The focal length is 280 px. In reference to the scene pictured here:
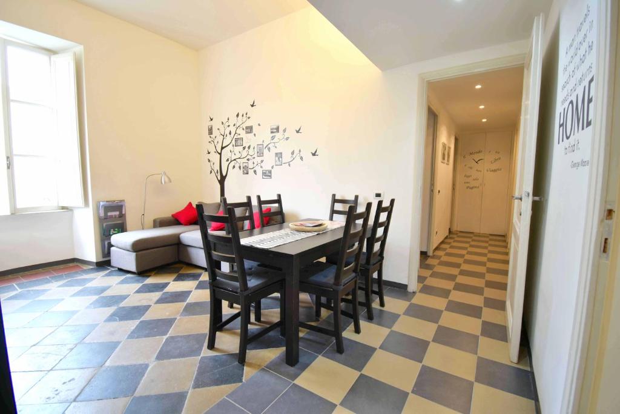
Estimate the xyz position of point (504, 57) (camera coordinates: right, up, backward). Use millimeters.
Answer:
(1698, 1299, -2459)

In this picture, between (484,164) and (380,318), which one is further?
(484,164)

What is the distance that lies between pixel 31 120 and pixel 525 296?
5677 mm

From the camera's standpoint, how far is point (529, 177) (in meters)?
1.70

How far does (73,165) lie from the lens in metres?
3.62

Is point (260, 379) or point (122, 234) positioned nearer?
point (260, 379)

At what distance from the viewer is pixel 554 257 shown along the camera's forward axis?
1358 mm

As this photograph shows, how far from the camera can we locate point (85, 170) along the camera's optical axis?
3613 mm

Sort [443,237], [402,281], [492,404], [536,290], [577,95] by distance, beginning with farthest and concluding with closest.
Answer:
1. [443,237]
2. [402,281]
3. [536,290]
4. [492,404]
5. [577,95]

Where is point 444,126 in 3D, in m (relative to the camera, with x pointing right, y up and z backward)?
(2.27, 1.36, -4.76)

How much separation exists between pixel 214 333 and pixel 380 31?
2.59 m

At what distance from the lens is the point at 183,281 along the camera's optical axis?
324 centimetres

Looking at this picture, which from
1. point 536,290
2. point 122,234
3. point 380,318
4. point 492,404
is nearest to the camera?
point 492,404

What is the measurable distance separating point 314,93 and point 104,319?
316 cm

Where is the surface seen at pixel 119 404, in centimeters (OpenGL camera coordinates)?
(-100, -103, -148)

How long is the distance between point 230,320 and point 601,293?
199cm

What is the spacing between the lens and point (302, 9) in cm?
355

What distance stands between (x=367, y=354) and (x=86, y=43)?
4648 millimetres

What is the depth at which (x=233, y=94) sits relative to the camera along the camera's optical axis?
437cm

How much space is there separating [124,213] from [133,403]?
3094mm

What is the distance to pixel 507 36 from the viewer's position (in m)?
2.32

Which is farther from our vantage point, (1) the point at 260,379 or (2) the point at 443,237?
(2) the point at 443,237

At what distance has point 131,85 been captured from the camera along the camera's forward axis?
155 inches
